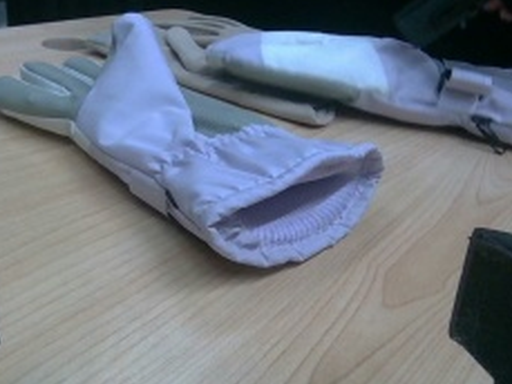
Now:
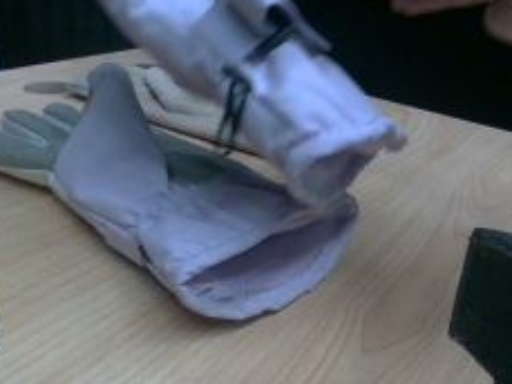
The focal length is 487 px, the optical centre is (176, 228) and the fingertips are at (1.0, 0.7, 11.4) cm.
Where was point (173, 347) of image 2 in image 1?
[195, 292]
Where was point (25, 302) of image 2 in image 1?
[47, 244]
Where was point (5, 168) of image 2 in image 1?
[25, 117]
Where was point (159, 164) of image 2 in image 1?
[185, 114]
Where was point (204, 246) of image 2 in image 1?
[233, 190]
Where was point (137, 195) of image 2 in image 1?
[162, 143]
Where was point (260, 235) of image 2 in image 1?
[289, 181]
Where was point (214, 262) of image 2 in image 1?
[243, 204]
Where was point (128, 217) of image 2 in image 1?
[154, 164]
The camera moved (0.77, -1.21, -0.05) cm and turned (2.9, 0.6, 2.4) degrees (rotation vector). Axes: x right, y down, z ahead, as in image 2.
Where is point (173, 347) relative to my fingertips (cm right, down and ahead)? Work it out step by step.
Same point in image 1: (195, 292)
Lens distortion: small
Without the rotation = (195, 292) rotated by (-2.9, -0.6, -2.4) degrees = (193, 316)
Disparity in y = 316 - 347 = -31 px
Pixels from centre = 316 - 228 = 88 px
Depth = (focal length * move down - pixels from centre * move ahead) / disparity = (487 * (-1.21) - 88 * (-0.05)) / (-31) = (-589.27 - (-4.4)) / (-31) = -584.87 / (-31) = 18.9 cm
Right of the camera = (x - centre x) * depth / focal length = (173 - 176) * 18.9 / 487 = -0.1 cm
Down from the camera = (y - centre y) * depth / focal length = (347 - 228) * 18.9 / 487 = 4.6 cm
Offset = (right, down, depth) - fingertips = (-0.1, 4.6, 18.9) - (1.0, 0.7, 11.4) = (-1.1, 3.9, 7.5) cm
Would the fingertips close on that exact spot? no
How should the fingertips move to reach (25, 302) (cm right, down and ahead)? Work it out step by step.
Same point in image 1: (47, 244)
Lens distortion: small
Without the rotation = (47, 244) rotated by (-2.9, -0.6, -2.4) degrees = (42, 274)
Disparity in y = 274 - 302 = -28 px
Pixels from centre = 274 - 228 = 46 px
Depth = (focal length * move down - pixels from centre * move ahead) / disparity = (487 * (-1.21) - 46 * (-0.05)) / (-28) = (-589.27 - (-2.3)) / (-28) = -586.97 / (-28) = 21.0 cm
Right of the camera = (x - centre x) * depth / focal length = (25 - 176) * 21.0 / 487 = -6.5 cm
Down from the camera = (y - centre y) * depth / focal length = (302 - 228) * 21.0 / 487 = 3.2 cm
Offset = (right, down, depth) - fingertips = (-6.5, 3.2, 21.0) - (1.0, 0.7, 11.4) = (-7.5, 2.5, 9.6) cm
Would the fingertips close on that exact spot? no
